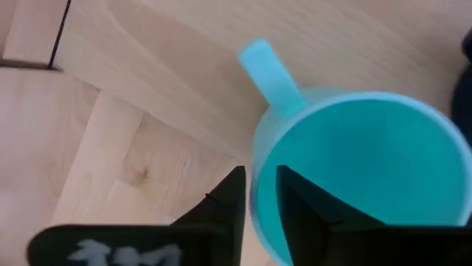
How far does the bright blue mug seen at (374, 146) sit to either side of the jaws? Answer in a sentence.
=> To be in line with the bright blue mug seen at (374, 146), the fingertips should slide 65 mm to the right.
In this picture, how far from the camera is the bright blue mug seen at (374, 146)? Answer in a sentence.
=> The distance from the camera to the bright blue mug seen at (374, 146) is 130 mm.
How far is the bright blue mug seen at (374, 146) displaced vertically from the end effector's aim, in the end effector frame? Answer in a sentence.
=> The TCP, moving up or down in the tool frame to center on the bright blue mug seen at (374, 146), needs to go 4 mm up.
